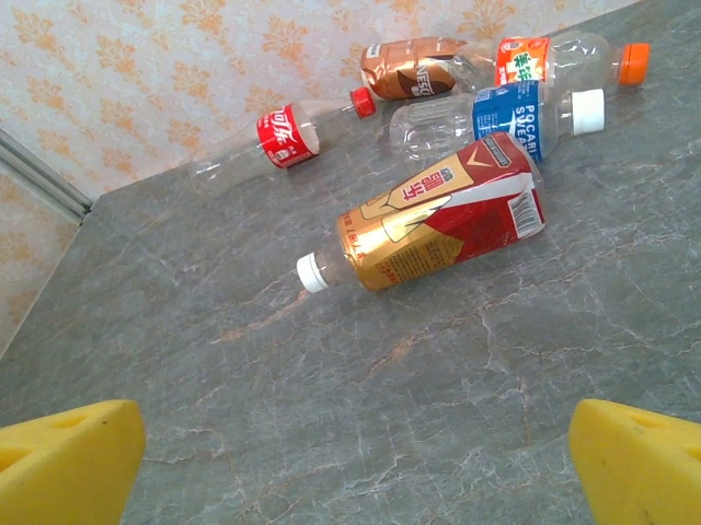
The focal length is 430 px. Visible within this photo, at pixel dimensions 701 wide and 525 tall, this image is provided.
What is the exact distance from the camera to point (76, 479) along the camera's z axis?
0.072 m

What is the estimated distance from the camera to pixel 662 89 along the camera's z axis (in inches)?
13.49

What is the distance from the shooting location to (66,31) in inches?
20.13

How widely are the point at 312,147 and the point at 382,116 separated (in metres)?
0.089

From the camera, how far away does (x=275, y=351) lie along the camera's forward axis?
1.164ft

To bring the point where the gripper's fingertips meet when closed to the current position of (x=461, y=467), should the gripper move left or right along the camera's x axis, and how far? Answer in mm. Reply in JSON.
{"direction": "right", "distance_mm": 61}

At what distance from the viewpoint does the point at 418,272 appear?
31.1cm

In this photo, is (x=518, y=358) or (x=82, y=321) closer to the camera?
(x=518, y=358)

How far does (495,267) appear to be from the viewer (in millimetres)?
312

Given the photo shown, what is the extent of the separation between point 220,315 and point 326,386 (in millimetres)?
150

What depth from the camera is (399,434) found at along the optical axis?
0.889 feet

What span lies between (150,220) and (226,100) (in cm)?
19.3

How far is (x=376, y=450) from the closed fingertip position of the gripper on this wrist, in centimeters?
19.9

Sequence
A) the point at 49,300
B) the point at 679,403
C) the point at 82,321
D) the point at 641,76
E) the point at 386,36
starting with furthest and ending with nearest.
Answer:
the point at 49,300
the point at 82,321
the point at 386,36
the point at 641,76
the point at 679,403

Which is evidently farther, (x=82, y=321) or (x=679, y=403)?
(x=82, y=321)

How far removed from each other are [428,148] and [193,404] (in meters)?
0.290

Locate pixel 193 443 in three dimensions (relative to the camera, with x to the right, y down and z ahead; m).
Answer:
(-0.128, 0.146, 0.336)

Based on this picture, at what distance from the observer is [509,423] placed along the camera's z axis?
24.8 cm

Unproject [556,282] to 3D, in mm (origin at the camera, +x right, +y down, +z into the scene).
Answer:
(135, 16, 286)

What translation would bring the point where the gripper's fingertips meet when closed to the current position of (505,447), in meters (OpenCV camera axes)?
(0.085, 0.072, 0.148)

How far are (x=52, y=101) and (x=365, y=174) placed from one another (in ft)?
1.585

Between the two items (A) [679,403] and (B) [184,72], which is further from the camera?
(B) [184,72]

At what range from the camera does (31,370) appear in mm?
495

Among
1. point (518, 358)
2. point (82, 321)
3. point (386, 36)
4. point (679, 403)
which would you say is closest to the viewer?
point (679, 403)

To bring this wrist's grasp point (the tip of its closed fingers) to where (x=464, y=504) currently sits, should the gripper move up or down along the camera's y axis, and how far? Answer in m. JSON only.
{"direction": "down", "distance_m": 0.100}

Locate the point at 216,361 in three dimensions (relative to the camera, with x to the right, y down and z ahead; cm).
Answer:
(-12.2, 9.1, 37.7)

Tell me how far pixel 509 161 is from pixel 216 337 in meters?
0.291
